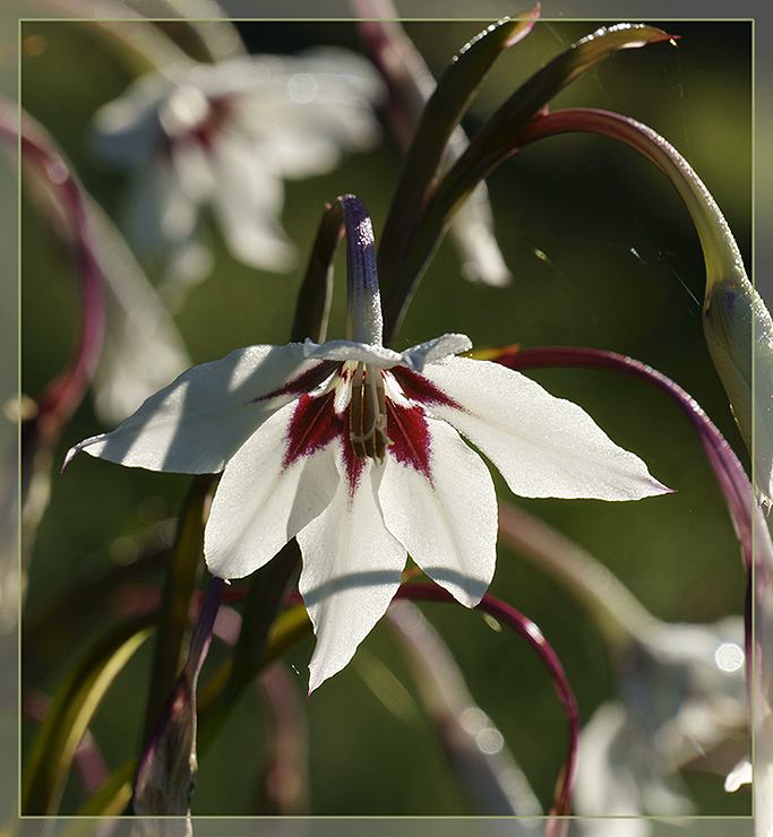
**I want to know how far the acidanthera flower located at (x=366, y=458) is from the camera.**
The depth at the acidanthera flower located at (x=366, y=458) is 7.8 in.

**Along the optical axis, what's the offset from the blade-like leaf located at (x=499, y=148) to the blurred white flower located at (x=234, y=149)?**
Along the optical axis, the blurred white flower located at (x=234, y=149) lies beyond the blade-like leaf located at (x=499, y=148) by 3.2 in.

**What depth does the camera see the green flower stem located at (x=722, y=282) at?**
The z-distance from the camera to the green flower stem located at (x=722, y=282) is 7.6 in.

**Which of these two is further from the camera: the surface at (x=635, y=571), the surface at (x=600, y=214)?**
Of the pair the surface at (x=635, y=571) and the surface at (x=600, y=214), the one farther out is the surface at (x=635, y=571).

